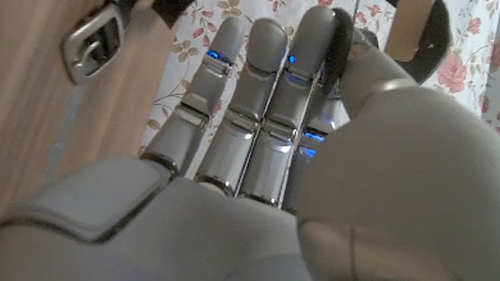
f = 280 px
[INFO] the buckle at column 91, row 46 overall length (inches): 2.7
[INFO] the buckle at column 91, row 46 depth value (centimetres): 25.3
